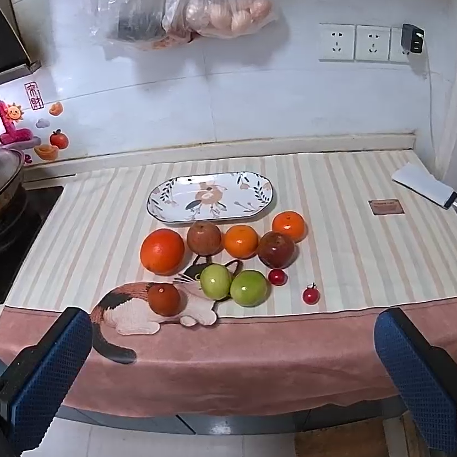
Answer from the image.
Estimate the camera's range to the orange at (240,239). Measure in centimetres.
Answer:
Roughly 60.7cm.
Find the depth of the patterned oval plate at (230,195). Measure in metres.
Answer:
I'd say 0.762m.
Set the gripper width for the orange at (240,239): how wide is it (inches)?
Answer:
Probably around 2.5in.
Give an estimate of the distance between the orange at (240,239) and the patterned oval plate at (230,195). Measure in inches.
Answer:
It comes to 7.0in.
